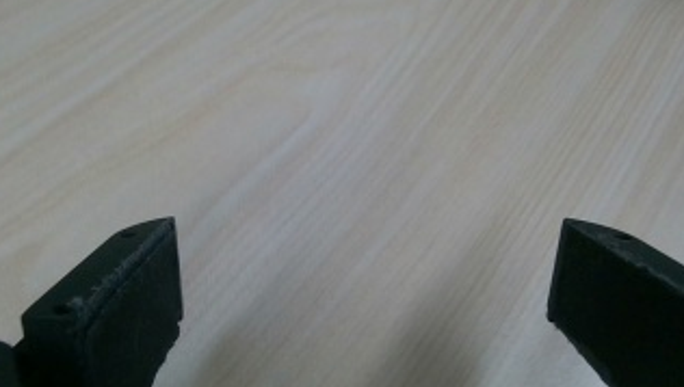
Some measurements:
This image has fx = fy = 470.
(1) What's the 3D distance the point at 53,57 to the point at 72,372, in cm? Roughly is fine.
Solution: approximately 14 cm
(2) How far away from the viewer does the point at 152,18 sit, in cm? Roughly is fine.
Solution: approximately 17 cm
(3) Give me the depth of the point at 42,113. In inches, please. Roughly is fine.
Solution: approximately 6 in
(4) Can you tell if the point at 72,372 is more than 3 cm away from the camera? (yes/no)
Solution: yes
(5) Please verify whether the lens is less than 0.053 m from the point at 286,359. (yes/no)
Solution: no
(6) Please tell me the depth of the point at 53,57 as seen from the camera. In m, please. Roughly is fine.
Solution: approximately 0.16 m
